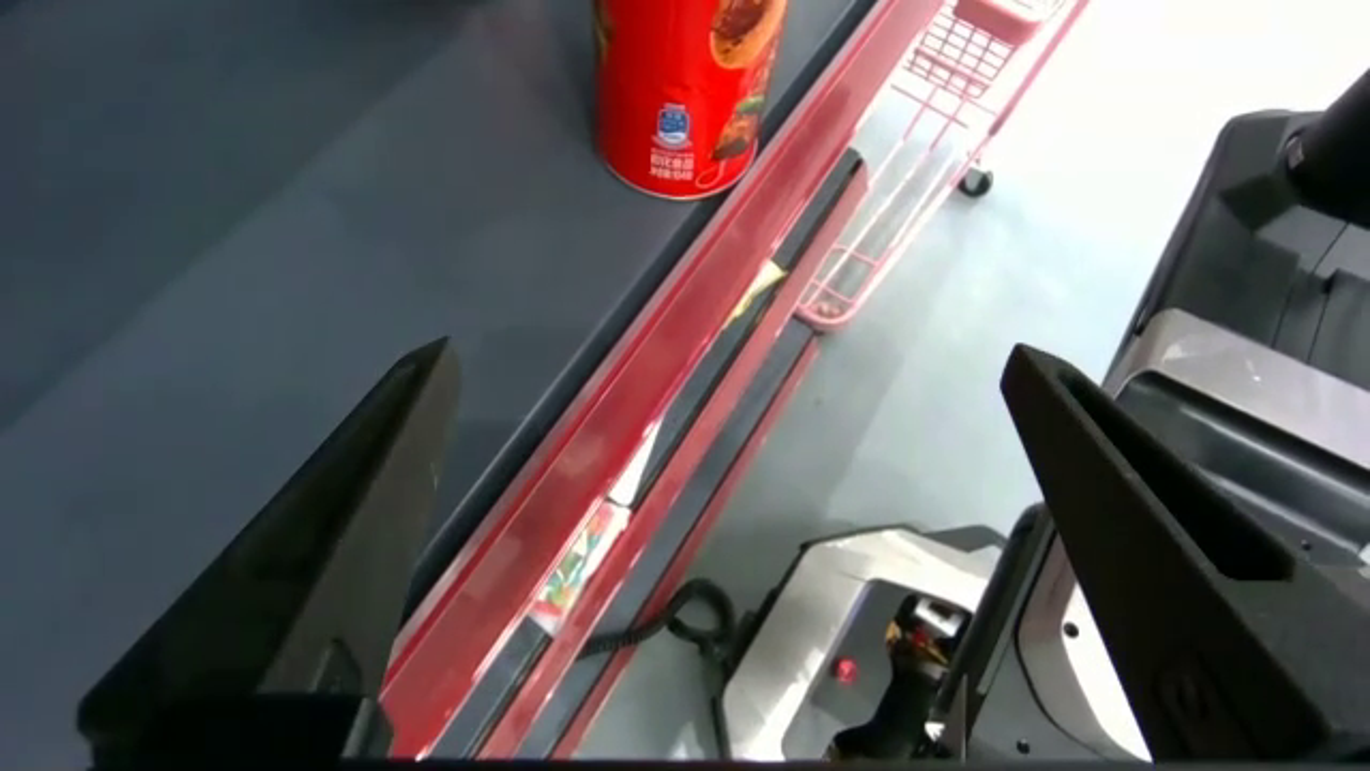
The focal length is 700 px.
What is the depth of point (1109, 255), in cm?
148.3
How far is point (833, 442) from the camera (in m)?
1.254
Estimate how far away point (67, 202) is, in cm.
26.8
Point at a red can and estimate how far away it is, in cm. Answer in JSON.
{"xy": [688, 50], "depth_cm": 22.0}
